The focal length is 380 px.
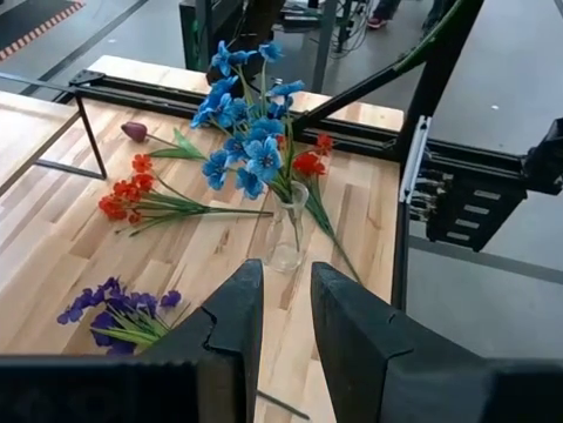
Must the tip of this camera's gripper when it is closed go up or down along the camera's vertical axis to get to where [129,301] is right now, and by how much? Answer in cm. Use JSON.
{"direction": "down", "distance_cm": 9.8}

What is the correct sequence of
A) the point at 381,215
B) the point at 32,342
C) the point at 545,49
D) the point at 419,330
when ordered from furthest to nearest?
the point at 545,49, the point at 381,215, the point at 32,342, the point at 419,330

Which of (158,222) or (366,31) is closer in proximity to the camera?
(158,222)

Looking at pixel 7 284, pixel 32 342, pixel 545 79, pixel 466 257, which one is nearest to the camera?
pixel 32 342

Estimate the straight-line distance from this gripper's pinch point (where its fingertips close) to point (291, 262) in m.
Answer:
0.48

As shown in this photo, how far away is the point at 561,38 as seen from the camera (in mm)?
3243

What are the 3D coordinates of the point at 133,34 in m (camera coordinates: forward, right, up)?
(2.802, -1.125, 1.338)

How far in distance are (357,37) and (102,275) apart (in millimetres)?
2827

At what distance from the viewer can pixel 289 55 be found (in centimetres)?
250.4

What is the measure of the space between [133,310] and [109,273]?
101 millimetres

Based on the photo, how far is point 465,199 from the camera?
77.3cm

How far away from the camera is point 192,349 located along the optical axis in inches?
2.31

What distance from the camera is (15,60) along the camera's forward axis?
247.0 centimetres

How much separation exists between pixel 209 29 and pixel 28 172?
4.572 ft

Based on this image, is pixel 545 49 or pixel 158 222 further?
pixel 545 49

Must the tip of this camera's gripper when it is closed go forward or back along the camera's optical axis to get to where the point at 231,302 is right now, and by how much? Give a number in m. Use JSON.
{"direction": "back", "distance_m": 0.033}

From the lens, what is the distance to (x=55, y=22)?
112.23 inches

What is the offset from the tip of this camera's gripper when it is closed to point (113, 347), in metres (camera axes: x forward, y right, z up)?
(0.358, -0.218, -0.153)

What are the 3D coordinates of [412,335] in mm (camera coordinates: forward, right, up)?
(67, 23, -21)

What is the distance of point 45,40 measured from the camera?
2663 millimetres

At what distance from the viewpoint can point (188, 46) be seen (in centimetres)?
216.0

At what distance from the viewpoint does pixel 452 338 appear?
4.735 feet

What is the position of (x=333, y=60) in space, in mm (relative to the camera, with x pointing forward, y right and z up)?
(2652, 356, 1041)

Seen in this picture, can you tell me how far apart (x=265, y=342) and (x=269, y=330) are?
0.055ft

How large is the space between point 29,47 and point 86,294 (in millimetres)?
2937

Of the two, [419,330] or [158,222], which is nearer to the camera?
[419,330]
